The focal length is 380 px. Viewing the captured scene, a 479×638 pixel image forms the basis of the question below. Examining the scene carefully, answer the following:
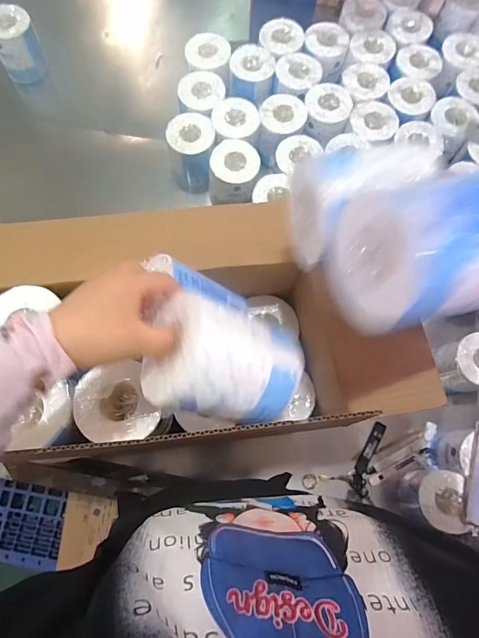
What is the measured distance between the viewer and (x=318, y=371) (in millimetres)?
531

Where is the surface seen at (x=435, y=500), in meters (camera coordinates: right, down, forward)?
(0.324, 0.302, 0.630)

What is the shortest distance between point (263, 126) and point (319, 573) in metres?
0.80

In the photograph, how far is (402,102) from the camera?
0.84m

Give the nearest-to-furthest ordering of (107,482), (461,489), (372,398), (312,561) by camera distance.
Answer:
(312,561) < (372,398) < (107,482) < (461,489)

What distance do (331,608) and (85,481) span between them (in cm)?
43.6

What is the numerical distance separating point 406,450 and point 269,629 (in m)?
0.64

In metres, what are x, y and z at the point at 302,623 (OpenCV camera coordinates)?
(0.034, 0.162, 0.195)

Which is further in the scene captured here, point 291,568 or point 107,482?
point 107,482

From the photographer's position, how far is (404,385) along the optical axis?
43.3 centimetres

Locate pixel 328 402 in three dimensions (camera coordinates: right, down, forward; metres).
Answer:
(0.119, 0.113, 0.511)

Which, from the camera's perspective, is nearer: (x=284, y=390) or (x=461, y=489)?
(x=284, y=390)

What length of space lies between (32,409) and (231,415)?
0.24m

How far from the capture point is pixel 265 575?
8.52 inches

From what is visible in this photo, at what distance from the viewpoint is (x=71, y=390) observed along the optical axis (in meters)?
0.42

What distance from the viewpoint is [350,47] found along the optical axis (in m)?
0.89

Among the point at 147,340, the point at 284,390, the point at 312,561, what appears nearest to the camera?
the point at 312,561

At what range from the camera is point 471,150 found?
2.633 feet

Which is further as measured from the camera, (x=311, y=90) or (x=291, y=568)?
(x=311, y=90)

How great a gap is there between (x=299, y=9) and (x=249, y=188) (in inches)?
24.96

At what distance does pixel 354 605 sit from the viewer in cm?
21.6

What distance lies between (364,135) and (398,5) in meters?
0.38

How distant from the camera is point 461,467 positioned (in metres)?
0.65
